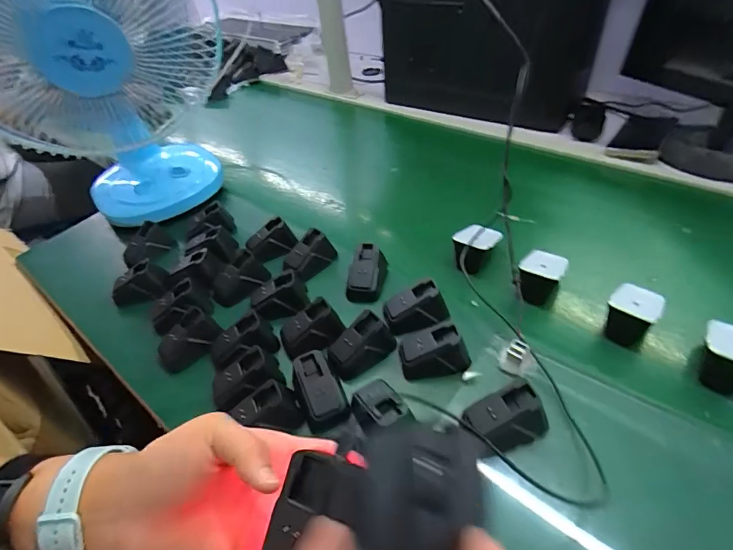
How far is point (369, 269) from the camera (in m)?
0.50
